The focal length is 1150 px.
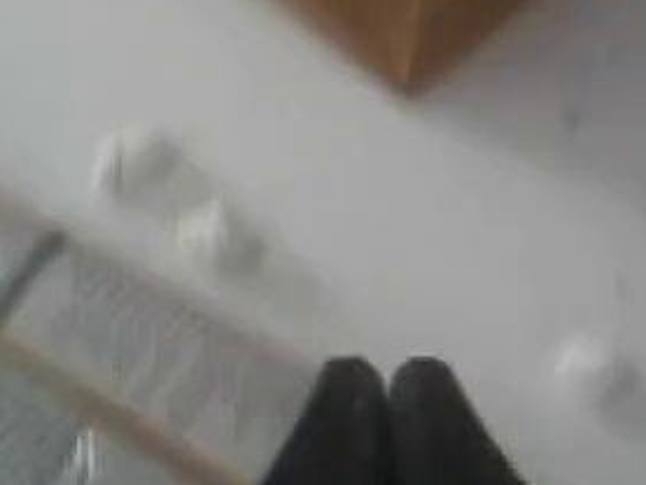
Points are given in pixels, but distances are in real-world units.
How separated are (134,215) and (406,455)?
289 mm

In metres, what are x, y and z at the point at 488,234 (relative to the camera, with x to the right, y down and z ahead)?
(0.055, -0.003, 0.382)

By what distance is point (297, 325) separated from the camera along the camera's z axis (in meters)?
0.363

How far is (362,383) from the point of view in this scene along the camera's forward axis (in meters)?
0.112

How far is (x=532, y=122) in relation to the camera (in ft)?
1.327

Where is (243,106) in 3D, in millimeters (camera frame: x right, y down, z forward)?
(-28, -48, 401)

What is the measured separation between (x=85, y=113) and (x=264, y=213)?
7.3 cm

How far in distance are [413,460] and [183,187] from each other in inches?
11.59

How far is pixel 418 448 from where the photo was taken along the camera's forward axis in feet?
0.321

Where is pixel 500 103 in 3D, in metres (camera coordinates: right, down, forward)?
(0.064, -0.050, 0.407)

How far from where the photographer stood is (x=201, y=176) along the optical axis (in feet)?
1.267

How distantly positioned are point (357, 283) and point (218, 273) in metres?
0.045

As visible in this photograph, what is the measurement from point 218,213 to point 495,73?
116 mm

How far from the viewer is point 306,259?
14.73 inches

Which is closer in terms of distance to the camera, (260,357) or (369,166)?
(260,357)

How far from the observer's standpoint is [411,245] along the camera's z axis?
379 mm

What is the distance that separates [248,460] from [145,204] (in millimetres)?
102

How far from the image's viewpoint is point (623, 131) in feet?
1.327

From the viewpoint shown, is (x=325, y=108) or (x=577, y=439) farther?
(x=325, y=108)

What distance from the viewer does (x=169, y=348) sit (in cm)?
33.0
